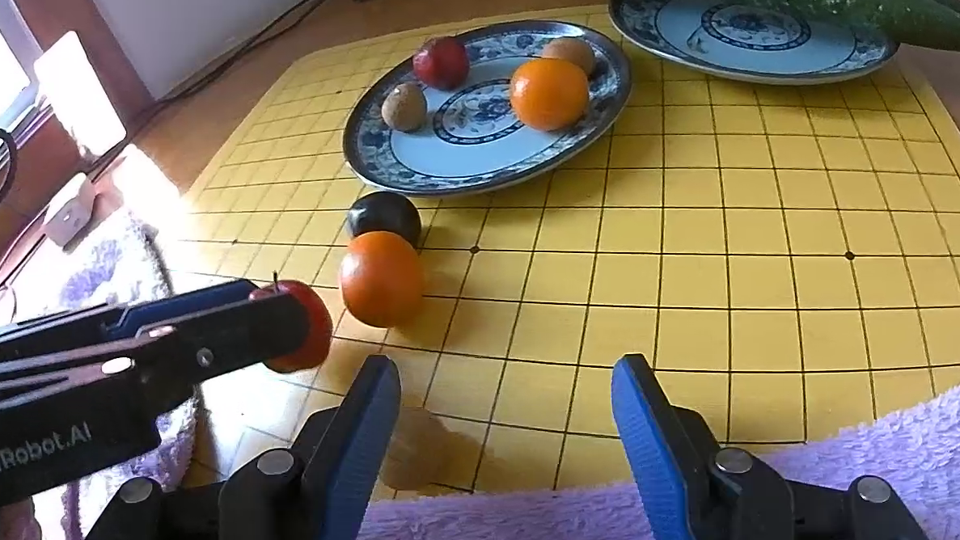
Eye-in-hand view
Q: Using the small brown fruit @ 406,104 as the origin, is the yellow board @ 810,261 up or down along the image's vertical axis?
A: down
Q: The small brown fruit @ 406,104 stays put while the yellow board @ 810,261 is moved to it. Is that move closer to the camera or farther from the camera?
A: farther
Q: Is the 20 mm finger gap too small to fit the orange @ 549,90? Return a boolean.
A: true
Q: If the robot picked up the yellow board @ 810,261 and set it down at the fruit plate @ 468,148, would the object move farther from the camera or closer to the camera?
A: farther
